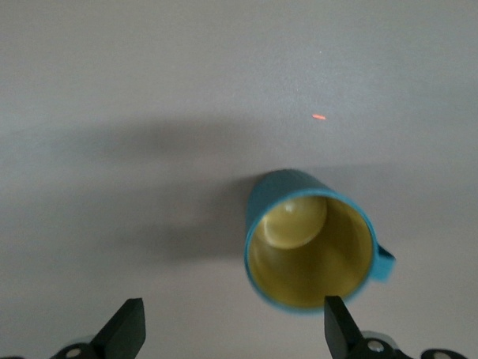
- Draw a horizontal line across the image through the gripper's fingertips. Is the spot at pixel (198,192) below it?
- no
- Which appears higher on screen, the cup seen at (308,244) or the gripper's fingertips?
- the cup seen at (308,244)
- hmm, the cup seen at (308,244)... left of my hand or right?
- right
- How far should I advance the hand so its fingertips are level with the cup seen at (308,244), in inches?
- roughly 4.7 in
